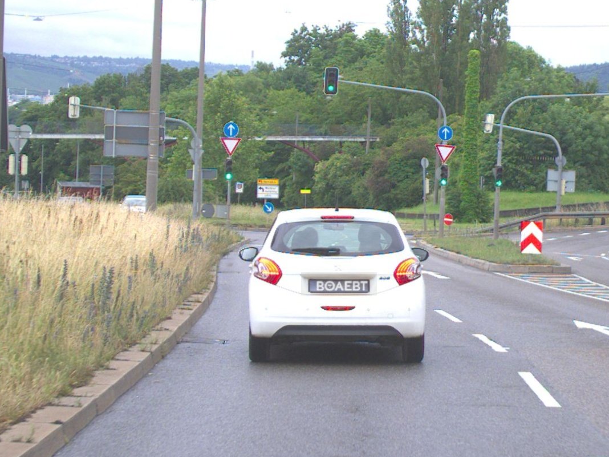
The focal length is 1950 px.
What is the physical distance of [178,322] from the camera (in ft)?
73.6

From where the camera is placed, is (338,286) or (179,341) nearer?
(338,286)

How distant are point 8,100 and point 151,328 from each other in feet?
45.2

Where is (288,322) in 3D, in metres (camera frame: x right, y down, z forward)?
(-0.14, 0.83, 17.44)

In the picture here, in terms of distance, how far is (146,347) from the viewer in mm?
18515

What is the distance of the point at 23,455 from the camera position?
35.4ft

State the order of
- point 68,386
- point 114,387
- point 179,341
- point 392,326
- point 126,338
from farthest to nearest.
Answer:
point 179,341 → point 392,326 → point 126,338 → point 114,387 → point 68,386

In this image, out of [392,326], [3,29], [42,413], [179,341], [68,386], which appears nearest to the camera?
[42,413]

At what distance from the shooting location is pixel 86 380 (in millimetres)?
14505

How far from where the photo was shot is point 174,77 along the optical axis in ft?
215

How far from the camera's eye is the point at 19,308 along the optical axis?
56.6 feet

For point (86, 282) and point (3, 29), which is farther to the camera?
point (3, 29)

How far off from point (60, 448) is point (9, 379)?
6.90ft

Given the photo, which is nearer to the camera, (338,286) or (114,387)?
(114,387)

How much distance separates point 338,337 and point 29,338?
3950 mm

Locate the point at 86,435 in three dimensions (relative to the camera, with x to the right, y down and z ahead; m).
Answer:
(-1.36, 1.29, 12.32)

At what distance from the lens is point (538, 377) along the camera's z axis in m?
17.5

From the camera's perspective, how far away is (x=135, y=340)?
18.3 metres

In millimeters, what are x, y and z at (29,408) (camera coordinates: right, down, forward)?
(-1675, 1093, 12011)

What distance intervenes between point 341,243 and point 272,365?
4.17 feet

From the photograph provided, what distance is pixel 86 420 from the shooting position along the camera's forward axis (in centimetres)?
1248

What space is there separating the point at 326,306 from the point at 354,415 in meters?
3.41

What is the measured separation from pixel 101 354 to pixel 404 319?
319 centimetres
